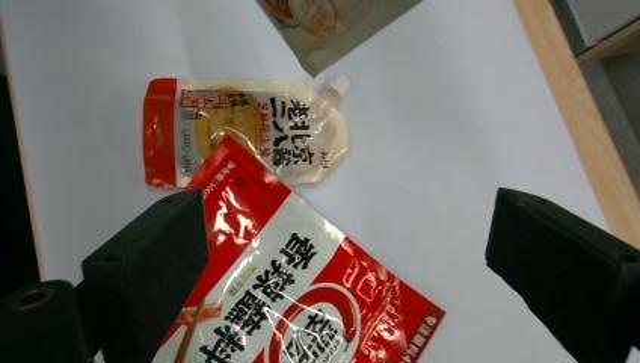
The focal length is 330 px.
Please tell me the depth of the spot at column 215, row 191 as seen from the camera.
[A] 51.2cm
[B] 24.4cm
B
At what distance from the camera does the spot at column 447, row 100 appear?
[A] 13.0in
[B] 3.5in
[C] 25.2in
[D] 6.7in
A
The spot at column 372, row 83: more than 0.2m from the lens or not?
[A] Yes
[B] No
A
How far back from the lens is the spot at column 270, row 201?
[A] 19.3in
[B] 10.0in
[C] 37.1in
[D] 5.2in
B
